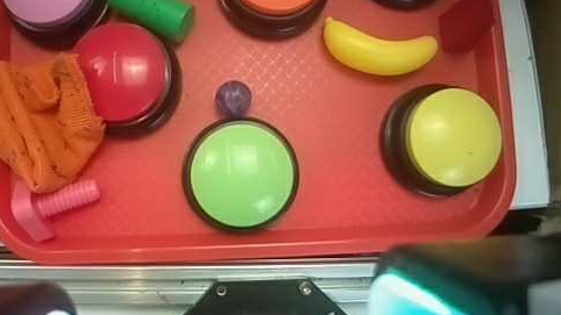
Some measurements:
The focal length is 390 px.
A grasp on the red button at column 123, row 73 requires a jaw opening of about 0.058 m.
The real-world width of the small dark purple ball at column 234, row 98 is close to 0.026 m.
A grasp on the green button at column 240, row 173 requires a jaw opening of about 0.081 m.
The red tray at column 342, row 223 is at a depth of 0.296 m.
